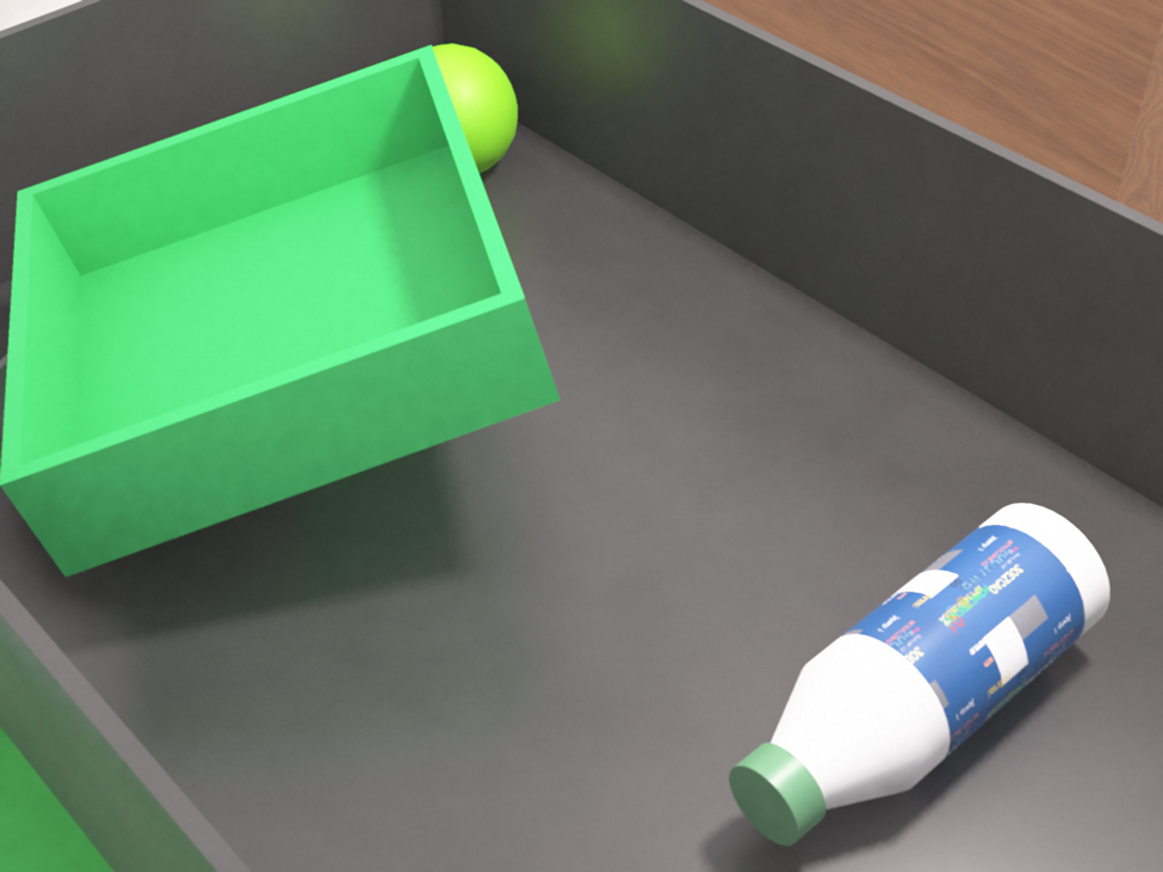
Please compare the bottle at (925, 670) and the tray at (251, 299) and say which is nearer to the camera.
[1] the tray
[2] the bottle
[2] the bottle
Please compare pixel (677, 868) and pixel (664, 587) and say which is nearer to the camera.
[1] pixel (677, 868)
[2] pixel (664, 587)
[1] pixel (677, 868)
Please compare pixel (44, 7) and pixel (147, 398) and say which is nearer to the camera.
[1] pixel (147, 398)
[2] pixel (44, 7)
[1] pixel (147, 398)
Please compare pixel (144, 199) and pixel (452, 744) and say which is nearer to the camera.
[1] pixel (144, 199)
[2] pixel (452, 744)
[2] pixel (452, 744)
Tell me if pixel (814, 647) is nearer to the camera than 30cm.
[1] No
[2] Yes
[1] No
Based on this photo, what's the distance between the tray at (251, 299) and the bottle at (925, 670)?
[1] 120.9cm
[2] 31.2cm
[3] 61.4cm
[2] 31.2cm
